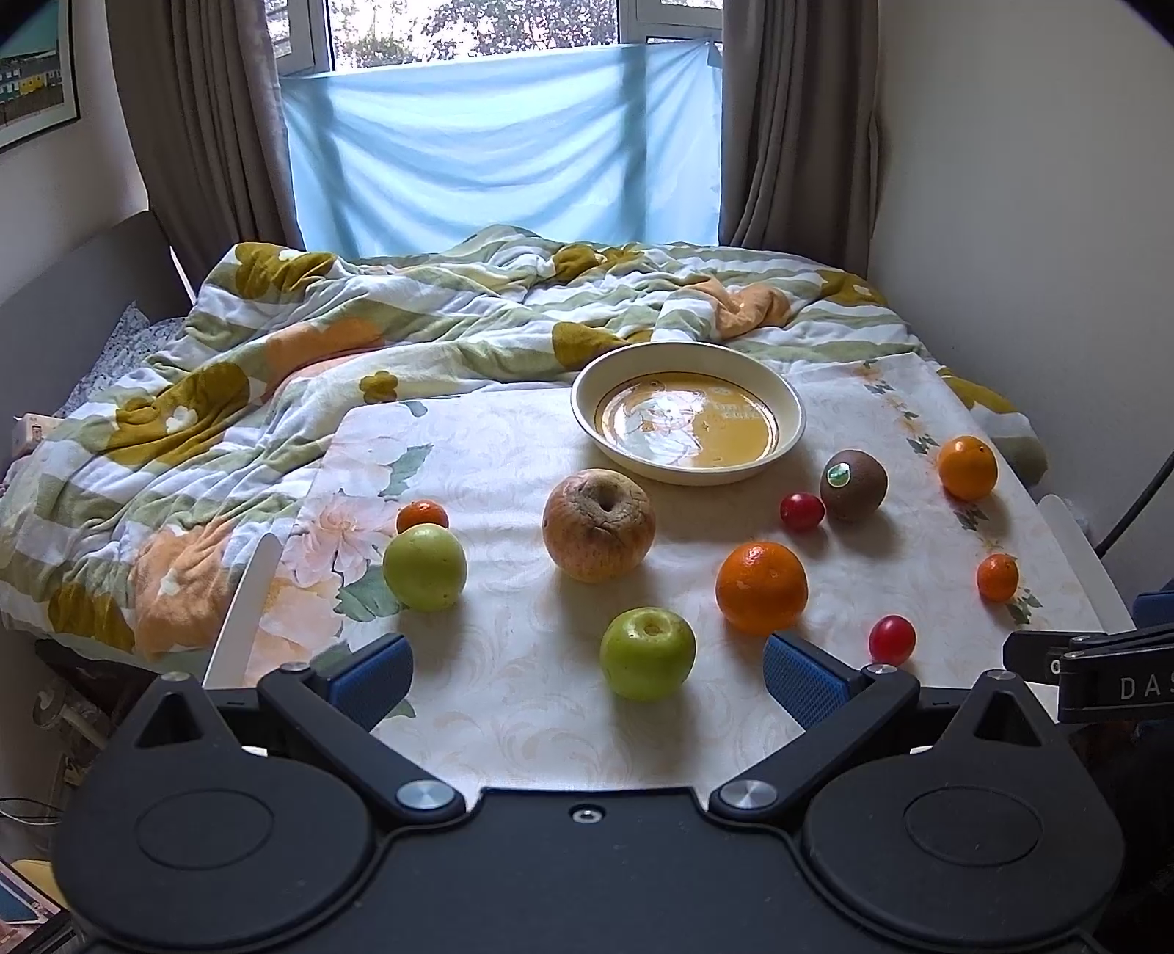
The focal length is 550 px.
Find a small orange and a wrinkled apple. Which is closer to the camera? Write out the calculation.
Small orange: at (422, 515), depth ≈ 35.8 cm
Wrinkled apple: at (599, 525), depth ≈ 31.3 cm
Compare the depths: 31.3 < 35.8
Closer: wrinkled apple
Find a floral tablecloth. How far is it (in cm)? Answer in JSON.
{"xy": [513, 704], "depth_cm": 29.2}
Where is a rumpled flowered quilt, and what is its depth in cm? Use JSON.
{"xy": [366, 344], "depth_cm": 92.6}
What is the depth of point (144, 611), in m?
0.569
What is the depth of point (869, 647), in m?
0.297
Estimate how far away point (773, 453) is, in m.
0.384
